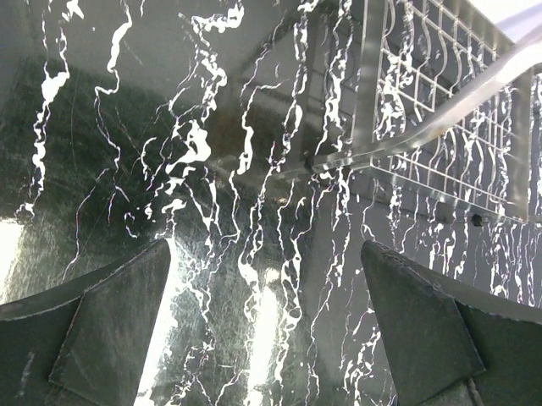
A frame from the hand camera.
**Question:** Is the camera more than 59 cm away from the point at column 140, row 144?
**Answer:** Nope

**Question:** Quick one: depth of the point at column 89, row 167? (Unit: centimetres) Digits only.
**Answer:** 27.3

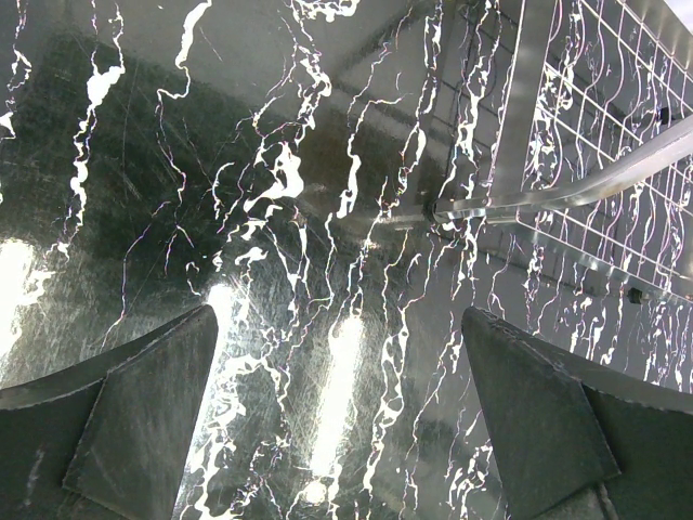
**Question:** Is the camera more than 20 cm away from the point at column 519, row 431?
**Answer:** Nope

**Question:** Quick one: depth of the point at column 278, row 60? (Unit: centimetres) Digits only.
**Answer:** 30.0

